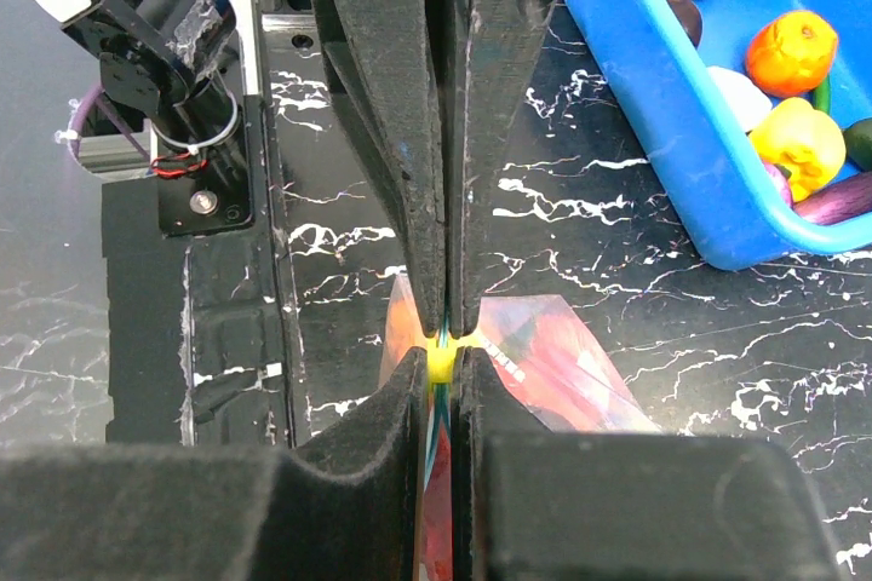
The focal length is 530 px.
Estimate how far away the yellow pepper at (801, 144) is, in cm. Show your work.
Real span ≈ 7.1 cm
Edges: (774, 109), (830, 181)
Apparent span = sqrt((830 - 774)^2 + (181 - 109)^2) = 91 px
Depth = focal length * real span / apparent span = 530 * 7.1 / 91 = 41.4 cm
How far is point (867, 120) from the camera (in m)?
0.456
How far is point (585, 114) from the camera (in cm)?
47.3
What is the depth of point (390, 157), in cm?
11.4
